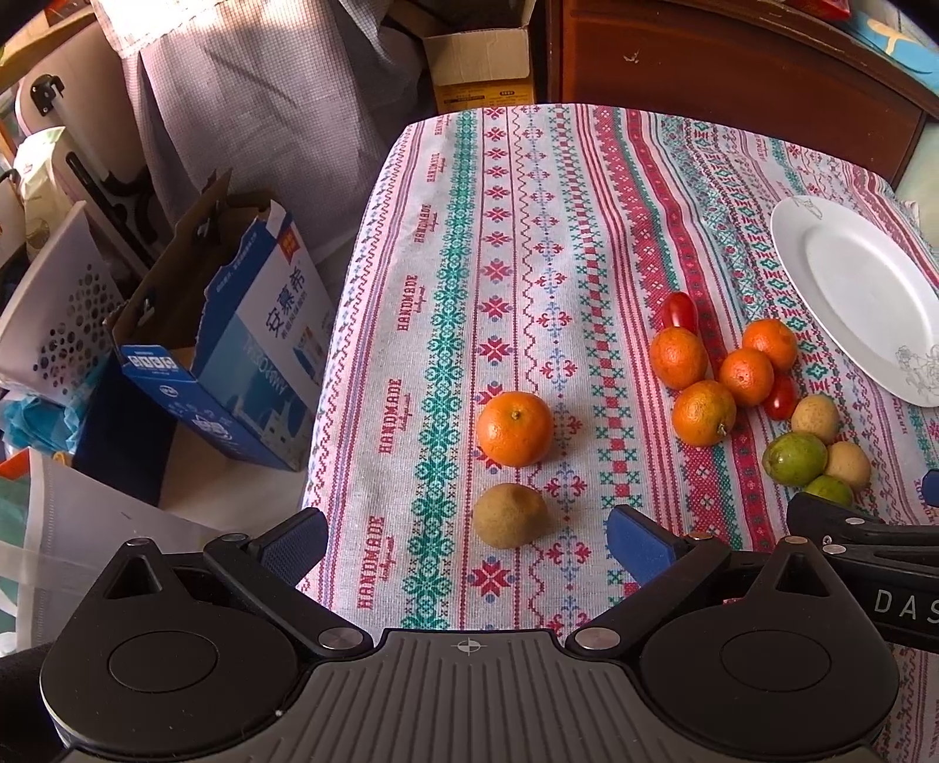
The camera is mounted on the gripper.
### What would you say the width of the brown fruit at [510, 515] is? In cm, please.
2.9 centimetres

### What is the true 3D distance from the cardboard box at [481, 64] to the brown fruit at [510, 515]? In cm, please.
50.9 centimetres

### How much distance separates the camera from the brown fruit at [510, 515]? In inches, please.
6.3 inches

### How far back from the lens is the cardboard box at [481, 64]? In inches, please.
15.9 inches

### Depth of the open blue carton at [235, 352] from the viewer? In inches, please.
15.8 inches

